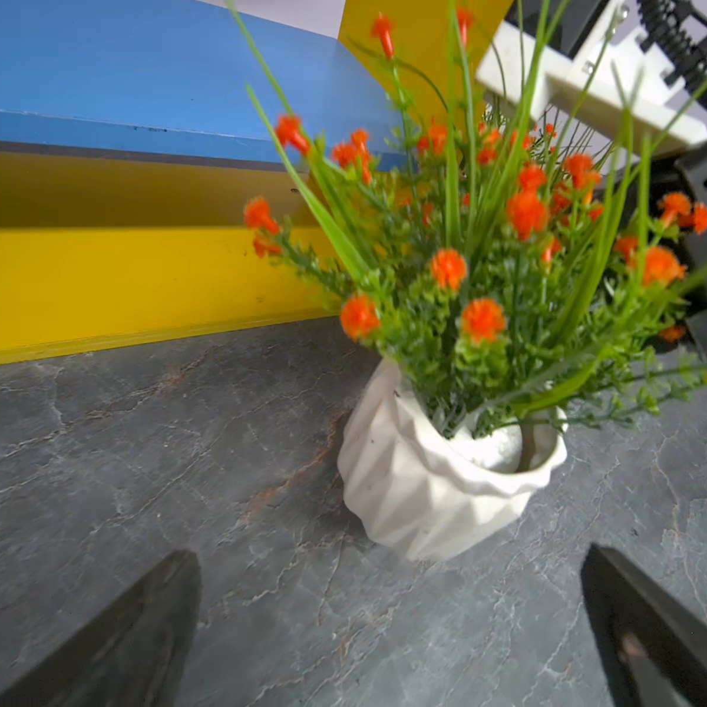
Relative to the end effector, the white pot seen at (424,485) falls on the right.
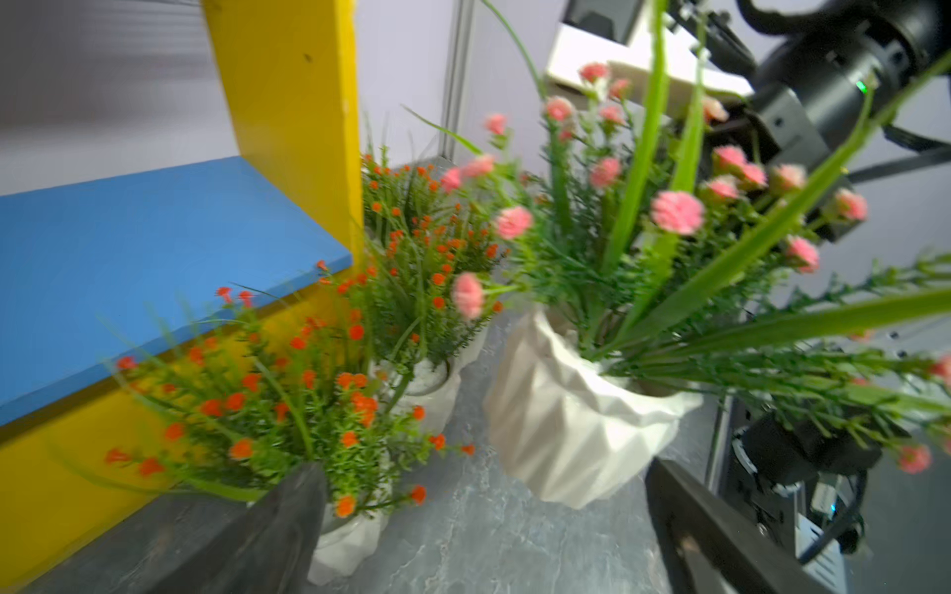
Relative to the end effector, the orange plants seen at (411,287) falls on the left.
